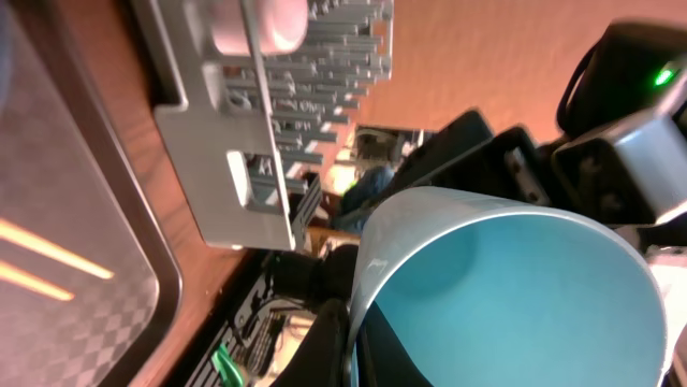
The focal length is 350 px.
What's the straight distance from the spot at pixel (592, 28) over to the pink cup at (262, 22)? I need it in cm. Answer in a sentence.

The spot at pixel (592, 28) and the pink cup at (262, 22) sit about 71.1 centimetres from each other.

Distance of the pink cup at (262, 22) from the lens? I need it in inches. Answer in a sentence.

The pink cup at (262, 22) has a depth from the camera of 9.2 inches.

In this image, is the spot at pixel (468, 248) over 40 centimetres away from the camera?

No.

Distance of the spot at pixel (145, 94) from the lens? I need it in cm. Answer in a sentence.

The range from the camera to the spot at pixel (145, 94) is 26.7 centimetres.

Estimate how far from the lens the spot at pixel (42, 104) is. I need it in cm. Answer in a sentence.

From the viewpoint of this photo, the spot at pixel (42, 104) is 19.8 centimetres away.

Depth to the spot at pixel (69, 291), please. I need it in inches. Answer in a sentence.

Seen from the camera, the spot at pixel (69, 291) lies at a depth of 9.0 inches.

